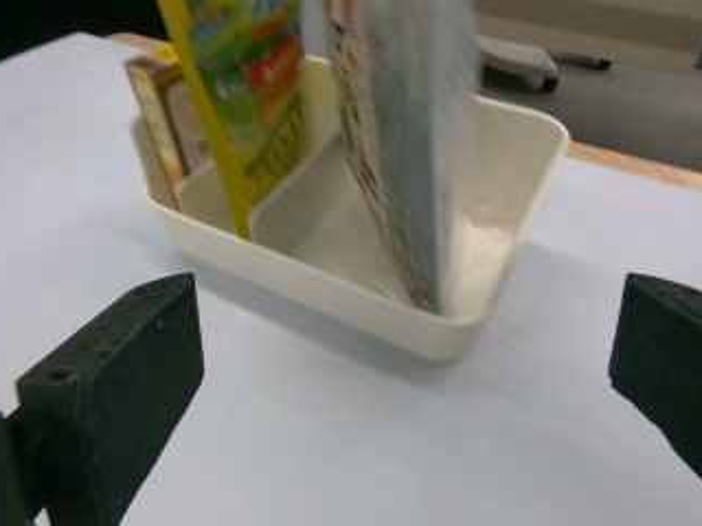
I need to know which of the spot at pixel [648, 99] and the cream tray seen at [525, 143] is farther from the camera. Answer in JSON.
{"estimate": "spot at pixel [648, 99]"}
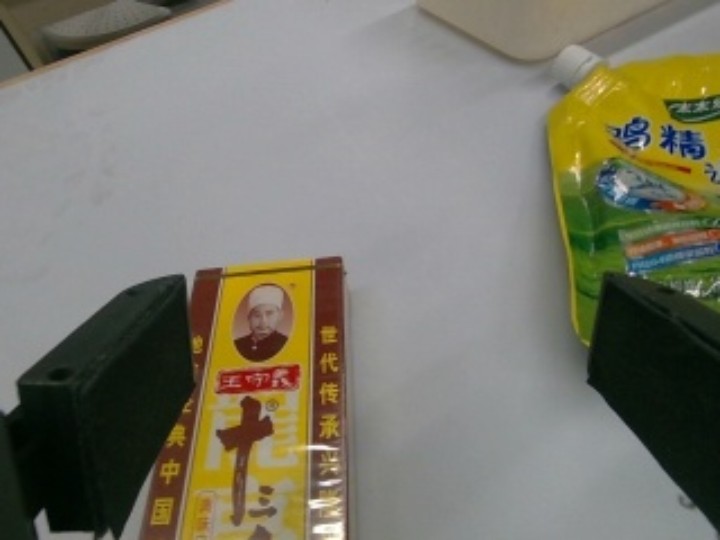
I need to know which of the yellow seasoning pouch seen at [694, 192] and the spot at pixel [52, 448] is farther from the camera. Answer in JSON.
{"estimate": "yellow seasoning pouch seen at [694, 192]"}
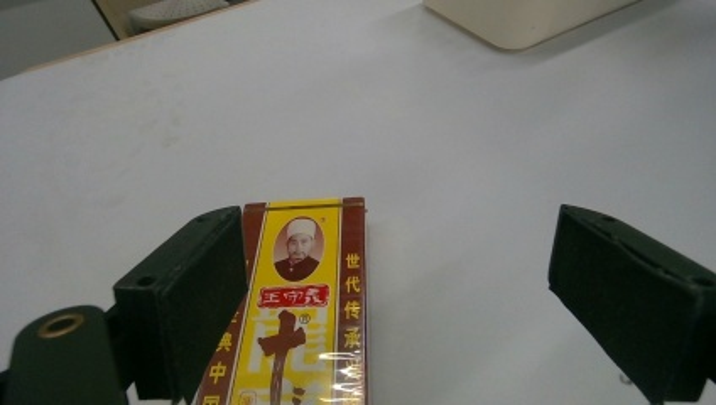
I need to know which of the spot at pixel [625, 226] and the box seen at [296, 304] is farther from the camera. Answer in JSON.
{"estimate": "box seen at [296, 304]"}
